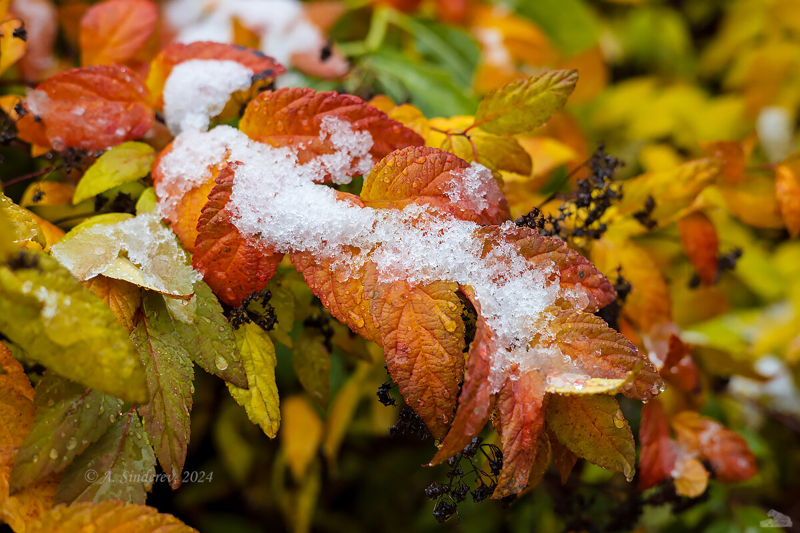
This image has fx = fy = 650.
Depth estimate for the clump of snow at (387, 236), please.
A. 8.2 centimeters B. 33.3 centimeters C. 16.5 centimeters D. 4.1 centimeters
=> C
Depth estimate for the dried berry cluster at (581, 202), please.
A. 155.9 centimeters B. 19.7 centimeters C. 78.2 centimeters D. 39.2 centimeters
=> B
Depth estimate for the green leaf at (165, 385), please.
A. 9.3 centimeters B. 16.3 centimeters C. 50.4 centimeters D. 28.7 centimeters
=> B
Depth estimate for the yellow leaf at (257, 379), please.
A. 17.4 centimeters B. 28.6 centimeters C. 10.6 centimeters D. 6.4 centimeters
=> A
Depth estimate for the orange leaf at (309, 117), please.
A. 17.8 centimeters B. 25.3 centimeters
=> A
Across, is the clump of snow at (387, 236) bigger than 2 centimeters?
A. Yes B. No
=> A
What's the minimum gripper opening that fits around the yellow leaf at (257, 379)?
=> 1.3 centimeters
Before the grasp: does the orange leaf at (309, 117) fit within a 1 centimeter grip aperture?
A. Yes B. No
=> B
